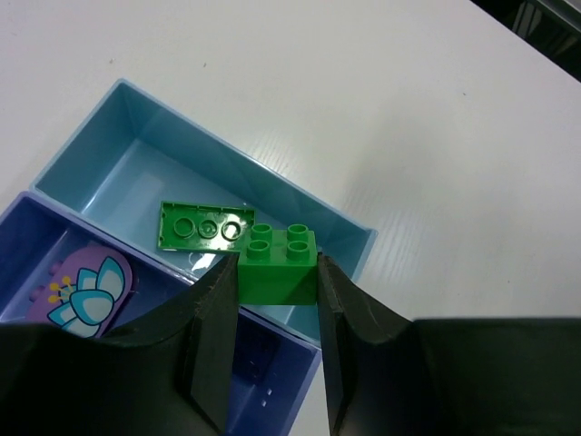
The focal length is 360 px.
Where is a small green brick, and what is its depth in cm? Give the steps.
Pixel: (277, 262)
Edge pixels: (238, 264), (316, 264)
Apparent size = 316 - 238 = 78 px
True size ≈ 3.0 cm
Distance from the camera = focal length × true size / apparent size = 360 × 3.0 / 78 = 13.8 cm
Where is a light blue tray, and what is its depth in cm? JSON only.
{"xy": [136, 154], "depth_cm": 24.8}
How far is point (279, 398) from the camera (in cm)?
19.7
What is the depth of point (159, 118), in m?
0.206
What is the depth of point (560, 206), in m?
0.363
